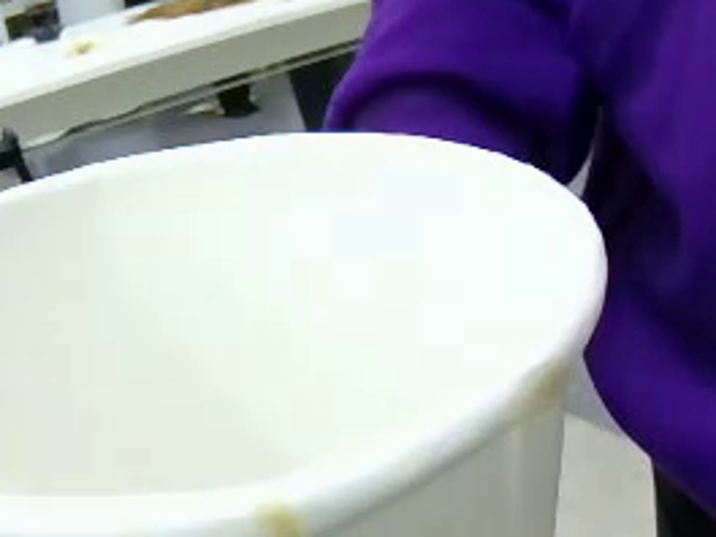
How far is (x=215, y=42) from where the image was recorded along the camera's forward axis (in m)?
1.559

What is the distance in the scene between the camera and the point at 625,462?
179.4cm

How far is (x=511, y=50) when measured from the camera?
1.001 ft

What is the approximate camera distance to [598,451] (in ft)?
6.067

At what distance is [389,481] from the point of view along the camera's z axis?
65 mm

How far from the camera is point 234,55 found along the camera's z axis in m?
1.604

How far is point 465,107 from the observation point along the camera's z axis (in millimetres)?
304

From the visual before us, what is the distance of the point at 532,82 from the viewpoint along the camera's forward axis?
0.303 m
